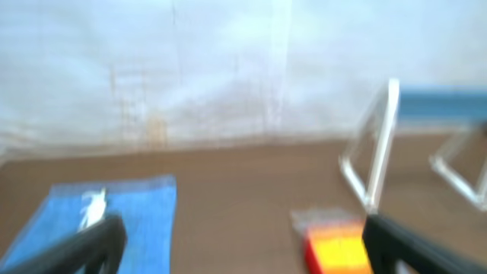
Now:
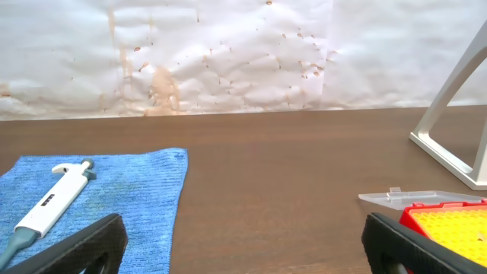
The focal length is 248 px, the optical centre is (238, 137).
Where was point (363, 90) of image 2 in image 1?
[310, 124]
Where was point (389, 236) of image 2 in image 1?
on the gripper
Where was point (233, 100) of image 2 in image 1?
[210, 135]
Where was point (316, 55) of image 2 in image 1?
[272, 101]
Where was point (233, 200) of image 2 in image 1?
[208, 224]
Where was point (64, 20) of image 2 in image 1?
[74, 82]
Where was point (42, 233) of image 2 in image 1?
hidden
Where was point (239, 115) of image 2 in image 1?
[214, 146]
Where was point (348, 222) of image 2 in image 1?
[279, 237]
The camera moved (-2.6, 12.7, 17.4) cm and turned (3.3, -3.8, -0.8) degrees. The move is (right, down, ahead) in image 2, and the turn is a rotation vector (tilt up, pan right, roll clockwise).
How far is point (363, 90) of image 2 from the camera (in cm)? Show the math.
Match in image 1: (310, 124)
Lens distortion: small
With the camera's turn undone = (310, 124) rotated by (-3.3, 3.8, 0.8) degrees = (328, 139)
Shift in y = 139 − 90 = 49 px
Pixels from centre = 139 − 137 = 2 px
Depth = (focal length × move down − pixels from centre × move ahead) ÷ shift = (248 × 12.7 − 2 × 17.4) ÷ 49 = (3149.6 − 34.8) ÷ 49 = 3114.8 ÷ 49 = 63.6 cm
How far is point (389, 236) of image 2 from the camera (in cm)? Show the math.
Match in image 1: it moves with the camera, so can't triangulate
Estimated depth ≈ 7.5 cm
